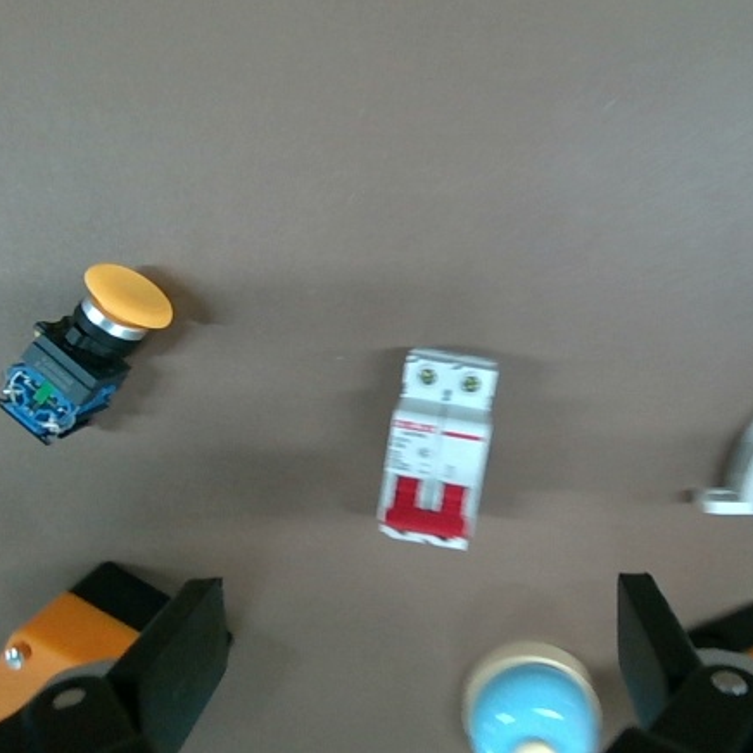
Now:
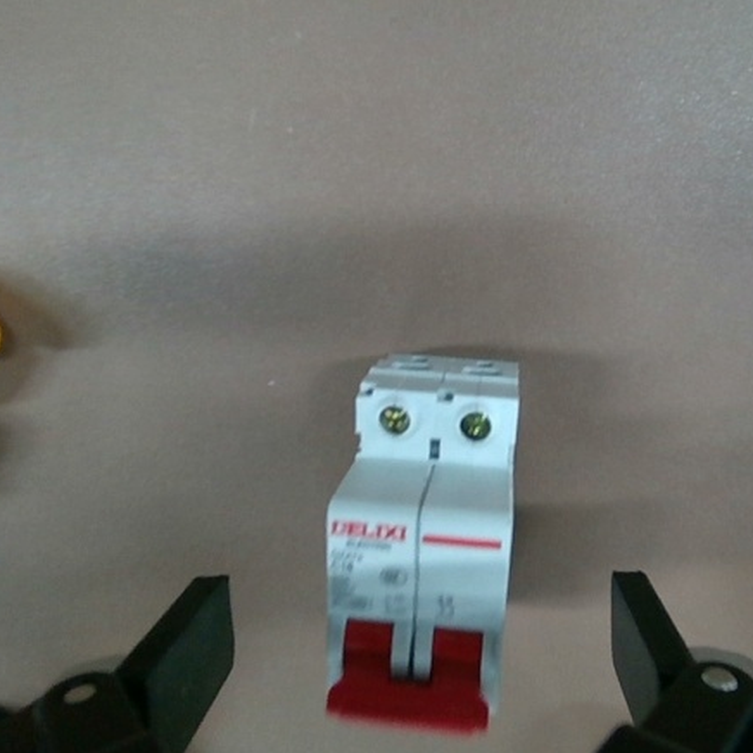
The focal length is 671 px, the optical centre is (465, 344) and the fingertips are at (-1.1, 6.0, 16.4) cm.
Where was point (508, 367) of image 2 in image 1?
[489, 358]
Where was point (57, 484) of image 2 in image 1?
[186, 411]
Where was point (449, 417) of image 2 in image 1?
[458, 377]
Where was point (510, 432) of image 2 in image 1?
[491, 389]
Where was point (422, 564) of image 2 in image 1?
[441, 447]
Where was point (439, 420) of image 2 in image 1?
[452, 379]
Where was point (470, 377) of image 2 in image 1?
[469, 359]
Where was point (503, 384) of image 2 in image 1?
[488, 364]
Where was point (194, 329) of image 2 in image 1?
[294, 320]
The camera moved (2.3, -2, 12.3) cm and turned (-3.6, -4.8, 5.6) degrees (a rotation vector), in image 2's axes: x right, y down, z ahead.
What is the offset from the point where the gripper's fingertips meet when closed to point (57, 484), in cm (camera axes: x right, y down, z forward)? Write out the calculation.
In image 1: (186, 411)
Lens distortion: small
With the camera's turn undone = (186, 411) rotated by (3.6, 4.8, -5.6) degrees = (257, 391)
Shift in x = 257 − 57 = 200 px
Pixels from centre = 257 − 465 = -208 px
Depth = (focal length × move right − pixels from centre × move ahead) / shift = (671 × 2.3 − (-208) × 12.3) / 200 = (1543.3 − (-2558.4)) / 200 = 4101.7 / 200 = 20.5 cm
Right of the camera = (x − centre x) × depth / focal length = (57 − 465) × 20.5 / 671 = -12.5 cm
Down from the camera = (y − centre y) × depth / focal length = (484 − 344) × 20.5 / 671 = 4.3 cm
From the fingertips = (right, down, depth) − fingertips = (-12.5, 4.3, 20.5) − (-1.1, 6.0, 16.4) = (-11.4, -1.7, 4.1) cm
Between the fingers? no
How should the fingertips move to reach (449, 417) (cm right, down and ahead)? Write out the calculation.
In image 1: (458, 377)
Lens distortion: small
With the camera's turn undone = (458, 377) rotated by (3.6, 4.8, -5.6) degrees = (515, 333)
Shift in y = 333 − 417 = -84 px
Pixels from centre = 333 − 344 = -11 px
Depth = (focal length × move down − pixels from centre × move ahead) / shift = (671 × (-2) − (-11) × 12.3) / (-84) = (-1342 − (-135.3)) / (-84) = -1206.7 / (-84) = 14.4 cm
Right of the camera = (x − centre x) × depth / focal length = (449 − 465) × 14.4 / 671 = -0.3 cm
Down from the camera = (y − centre y) × depth / focal length = (417 − 344) × 14.4 / 671 = 1.6 cm
From the fingertips = (right, down, depth) − fingertips = (-0.3, 1.6, 14.4) − (-1.1, 6.0, 16.4) = (0.8, -4.4, -2.0) cm
Between the fingers? no
